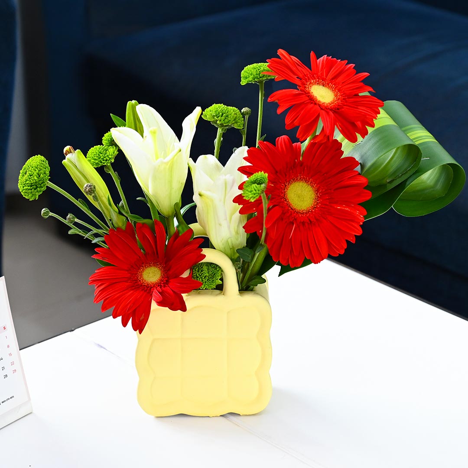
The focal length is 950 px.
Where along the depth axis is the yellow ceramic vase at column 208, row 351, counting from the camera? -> 79.6 centimetres
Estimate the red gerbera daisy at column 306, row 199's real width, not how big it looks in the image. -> 9.5 centimetres
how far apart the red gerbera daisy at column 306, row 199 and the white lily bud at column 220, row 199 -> 7.1 centimetres
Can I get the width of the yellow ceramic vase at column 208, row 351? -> 12.6 centimetres
